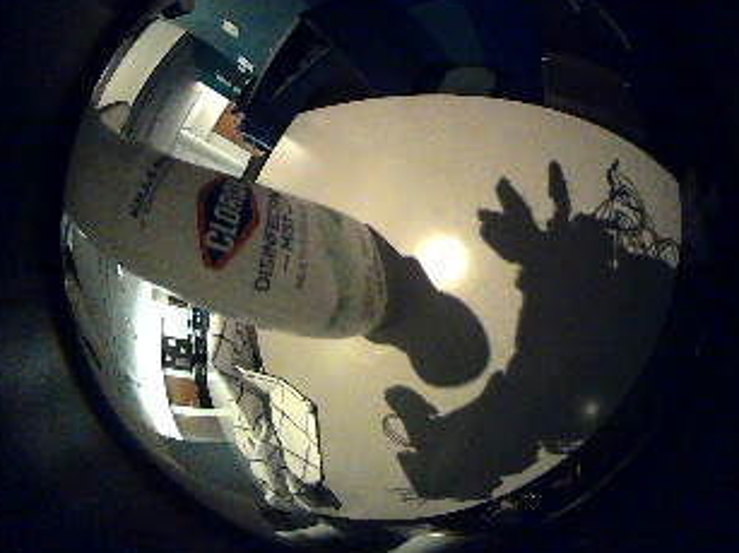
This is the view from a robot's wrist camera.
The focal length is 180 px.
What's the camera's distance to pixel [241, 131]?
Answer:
About 1.506 meters.
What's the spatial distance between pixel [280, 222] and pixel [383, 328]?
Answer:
That's roughly 0.103 meters.
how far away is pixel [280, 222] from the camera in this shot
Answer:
0.078 meters.
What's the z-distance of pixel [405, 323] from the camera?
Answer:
Maybe 0.129 meters.
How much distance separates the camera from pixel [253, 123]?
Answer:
1.503 meters, roughly.
